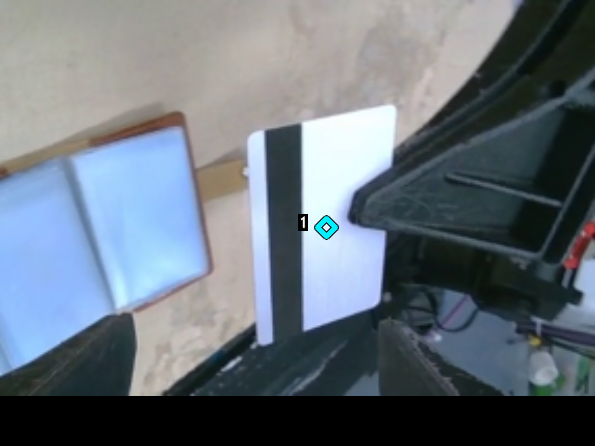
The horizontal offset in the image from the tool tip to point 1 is 2.2 centimetres to the right.
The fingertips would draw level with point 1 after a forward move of 5.8 centimetres.
